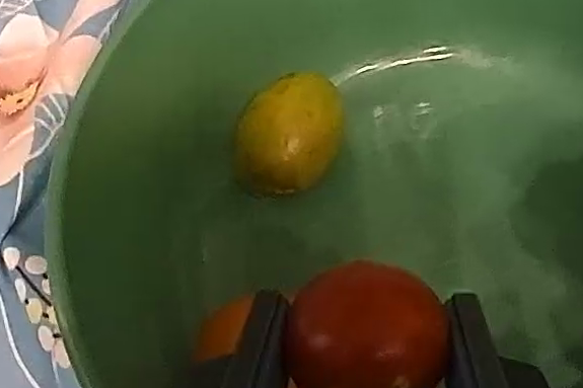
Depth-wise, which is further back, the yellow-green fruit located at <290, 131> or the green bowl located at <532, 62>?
The green bowl
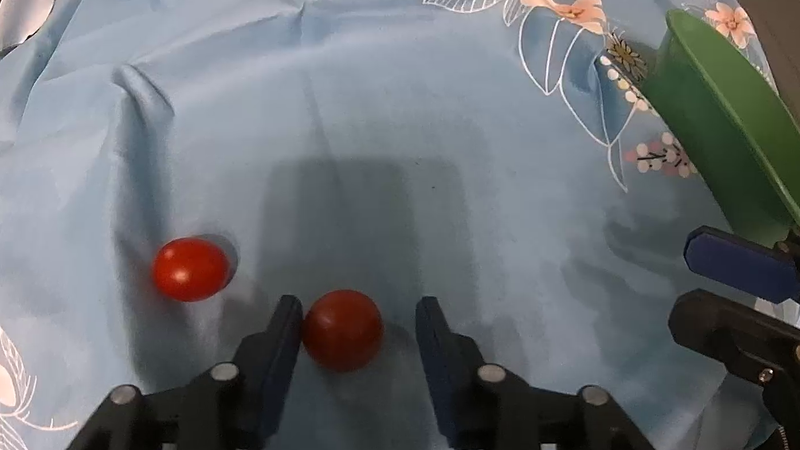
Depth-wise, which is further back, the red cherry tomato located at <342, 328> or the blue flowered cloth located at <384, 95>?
The blue flowered cloth
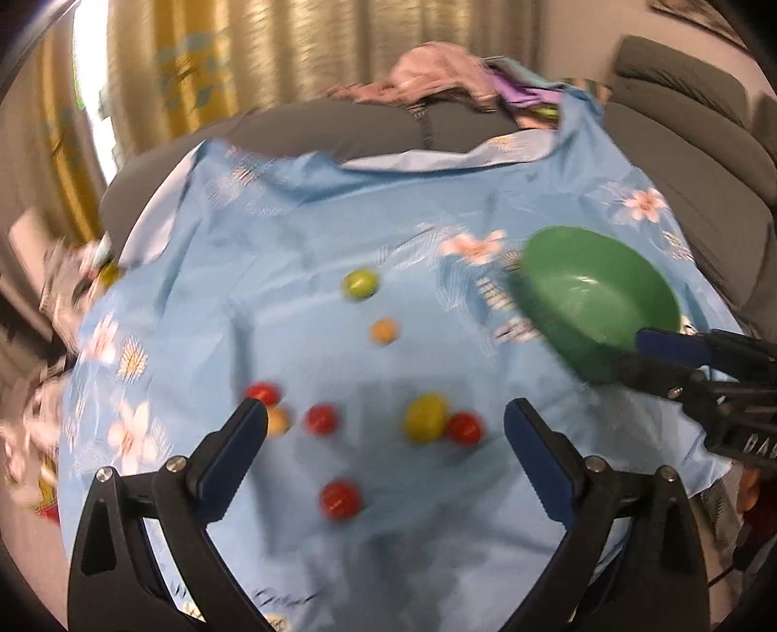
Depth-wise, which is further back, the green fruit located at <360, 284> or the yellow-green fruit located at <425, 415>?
The green fruit
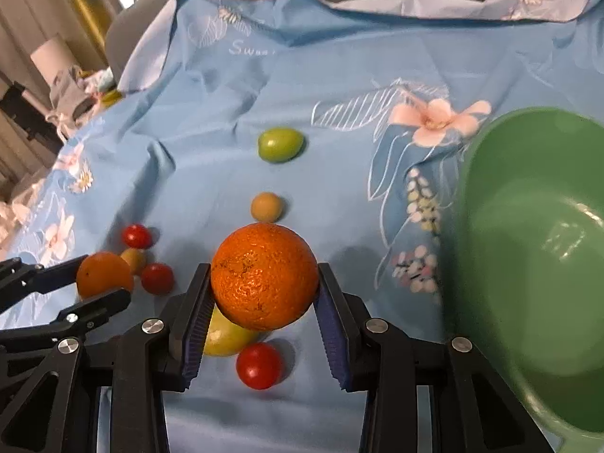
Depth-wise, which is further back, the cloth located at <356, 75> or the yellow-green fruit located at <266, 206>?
The cloth
